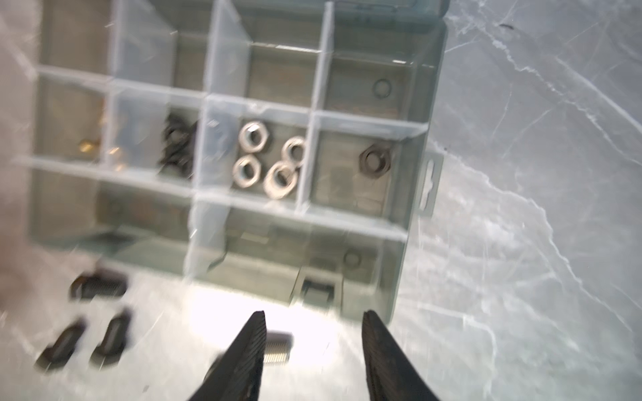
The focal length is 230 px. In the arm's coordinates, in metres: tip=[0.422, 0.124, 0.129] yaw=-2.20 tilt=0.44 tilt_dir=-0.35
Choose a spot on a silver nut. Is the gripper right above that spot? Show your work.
Silver nut: pixel (252, 134)
Where the gripper would land: (327, 247)
Offset right in the image ≈ -0.067 m
Offset up in the image ≈ 0.097 m
Image right, in the arm's axes = (cos(yaw), sin(yaw)) = (cos(-2.20), sin(-2.20)) = (-0.589, -0.808)
Image up, in the arm's axes = (-sin(yaw), cos(yaw)) = (0.808, -0.589)
Move = offset right · image right + offset up · image up = -0.067 · (-0.589, -0.808) + 0.097 · (0.808, -0.589) = (0.118, -0.003) m
Goal = tip + move = (0.422, 0.124) + (0.118, -0.003) = (0.540, 0.121) m
Length of the move = √(0.118² + (-0.003)²) = 0.118 m
Lined up (within 0.02 m)? 0.118 ≥ 0.02, so no
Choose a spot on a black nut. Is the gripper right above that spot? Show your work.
Black nut: pixel (375, 157)
Where the gripper would land: (327, 247)
Offset right in the image ≈ 0.043 m
Offset up in the image ≈ 0.076 m
Image right, in the arm's axes = (cos(yaw), sin(yaw)) = (cos(-2.20), sin(-2.20)) = (-0.589, -0.808)
Image up, in the arm's axes = (-sin(yaw), cos(yaw)) = (0.808, -0.589)
Move = offset right · image right + offset up · image up = 0.043 · (-0.589, -0.808) + 0.076 · (0.808, -0.589) = (0.036, -0.080) m
Goal = tip + move = (0.422, 0.124) + (0.036, -0.080) = (0.458, 0.044) m
Length of the move = √(0.036² + (-0.080)²) = 0.088 m
Lined up (within 0.02 m)? 0.088 ≥ 0.02, so no
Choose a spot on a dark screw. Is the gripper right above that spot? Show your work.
Dark screw: pixel (54, 357)
Where the gripper would land: (327, 247)
Offset right in the image ≈ -0.277 m
Offset up in the image ≈ -0.110 m
Image right, in the arm's axes = (cos(yaw), sin(yaw)) = (cos(-2.20), sin(-2.20)) = (-0.589, -0.808)
Image up, in the arm's axes = (-sin(yaw), cos(yaw)) = (0.808, -0.589)
Move = offset right · image right + offset up · image up = -0.277 · (-0.589, -0.808) + (-0.110) · (0.808, -0.589) = (0.074, 0.289) m
Goal = tip + move = (0.422, 0.124) + (0.074, 0.289) = (0.496, 0.413) m
Length of the move = √(0.074² + 0.289²) = 0.298 m
Lined up (within 0.02 m)? 0.298 ≥ 0.02, so no
